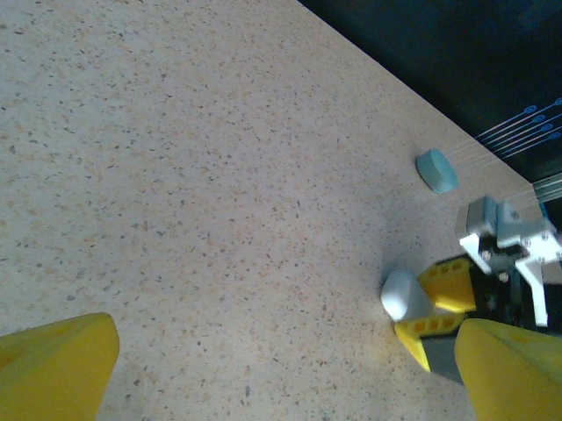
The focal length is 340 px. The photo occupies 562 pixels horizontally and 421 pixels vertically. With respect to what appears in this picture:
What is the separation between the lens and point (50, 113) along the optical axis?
187 millimetres

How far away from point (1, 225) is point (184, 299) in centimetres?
9.5

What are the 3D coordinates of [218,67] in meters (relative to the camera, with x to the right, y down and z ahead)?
(-0.051, -0.116, 0.278)

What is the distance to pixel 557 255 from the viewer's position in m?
0.198

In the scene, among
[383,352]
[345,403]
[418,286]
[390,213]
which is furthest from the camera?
[390,213]

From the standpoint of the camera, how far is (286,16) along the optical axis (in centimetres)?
37.1

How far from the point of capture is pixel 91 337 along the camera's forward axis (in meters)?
0.082

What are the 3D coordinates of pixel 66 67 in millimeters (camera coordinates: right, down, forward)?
(-128, -85, 202)

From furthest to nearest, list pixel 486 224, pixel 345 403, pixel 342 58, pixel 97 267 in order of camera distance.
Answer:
pixel 342 58 → pixel 345 403 → pixel 486 224 → pixel 97 267

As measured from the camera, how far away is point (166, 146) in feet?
0.736

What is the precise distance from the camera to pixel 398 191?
0.384 metres

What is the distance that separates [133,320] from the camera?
17.7cm

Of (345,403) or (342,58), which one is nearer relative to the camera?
(345,403)

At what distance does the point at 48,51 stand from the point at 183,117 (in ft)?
0.276

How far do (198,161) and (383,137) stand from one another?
0.832 feet

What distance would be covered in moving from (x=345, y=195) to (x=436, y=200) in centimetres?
17.9

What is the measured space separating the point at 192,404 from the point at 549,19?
0.592 meters

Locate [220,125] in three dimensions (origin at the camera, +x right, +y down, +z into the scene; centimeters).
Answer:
(-4.6, -6.4, 25.9)

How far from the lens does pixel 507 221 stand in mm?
223

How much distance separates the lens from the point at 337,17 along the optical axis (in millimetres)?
448

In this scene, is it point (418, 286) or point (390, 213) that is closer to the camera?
point (418, 286)

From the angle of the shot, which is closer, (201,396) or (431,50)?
(201,396)

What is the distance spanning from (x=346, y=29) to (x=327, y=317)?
391 millimetres
